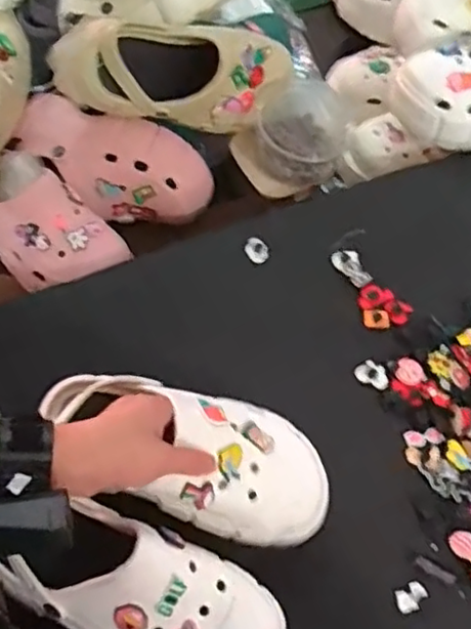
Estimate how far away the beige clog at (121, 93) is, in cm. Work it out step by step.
Edge pixels: (48, 55), (293, 75)
Real size ~ 28.6 cm
Apparent size = sqrt((293 - 48)**2 + (75 - 55)**2) = 246 px
Focal length ~ 670 px
Distance from the camera = focal length * real size / apparent size = 670 * 28.6 / 246 = 77.9 cm
